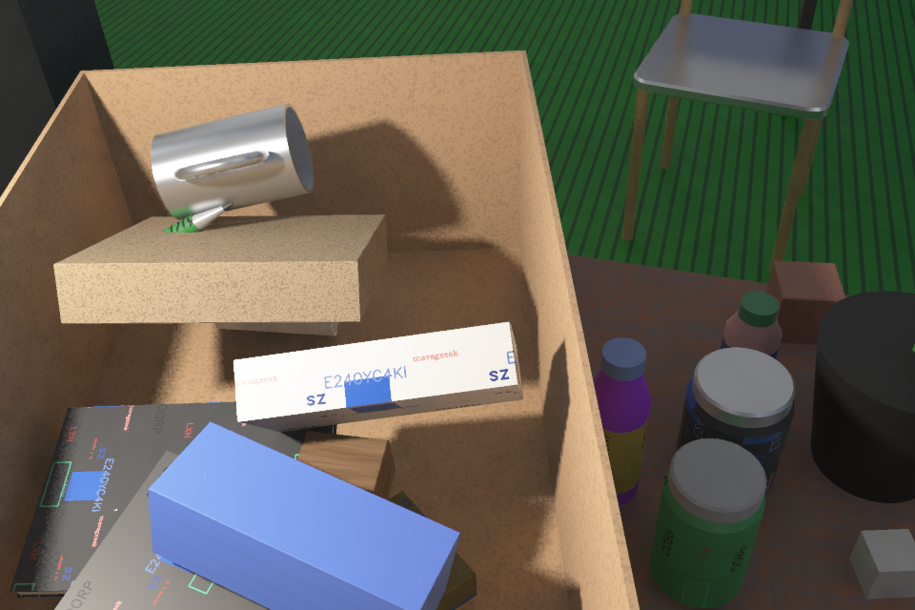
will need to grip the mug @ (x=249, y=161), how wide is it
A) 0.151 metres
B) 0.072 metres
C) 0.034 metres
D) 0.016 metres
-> B
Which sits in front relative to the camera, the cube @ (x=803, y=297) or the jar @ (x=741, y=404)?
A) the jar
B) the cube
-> A
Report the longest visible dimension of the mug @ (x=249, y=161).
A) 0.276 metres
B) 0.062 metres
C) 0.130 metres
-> C
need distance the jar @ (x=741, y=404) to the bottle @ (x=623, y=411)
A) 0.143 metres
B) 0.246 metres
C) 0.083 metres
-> C
